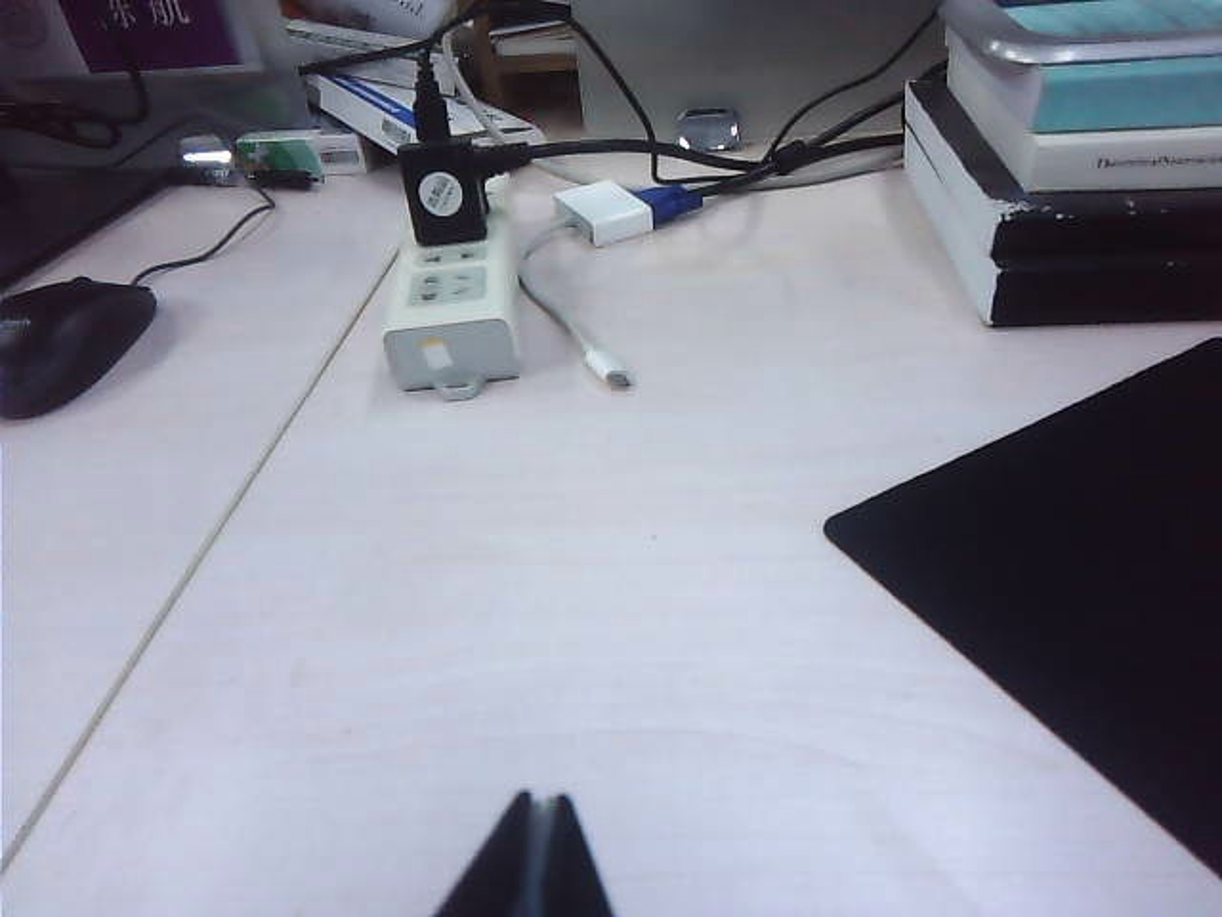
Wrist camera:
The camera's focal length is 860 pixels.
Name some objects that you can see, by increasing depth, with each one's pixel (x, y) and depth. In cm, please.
- black mouse pad: [1074, 556]; 27.7 cm
- white power strip: [451, 327]; 36.7 cm
- thick book: [1154, 92]; 37.2 cm
- thick book: [1190, 157]; 37.7 cm
- thick book: [1003, 220]; 37.8 cm
- thick book: [1032, 291]; 38.3 cm
- black computer mouse: [58, 341]; 41.1 cm
- black power adapter: [445, 176]; 41.2 cm
- black cable: [552, 149]; 50.1 cm
- computer monitor: [758, 60]; 58.6 cm
- computer monitor: [121, 83]; 61.0 cm
- black cable: [84, 127]; 62.9 cm

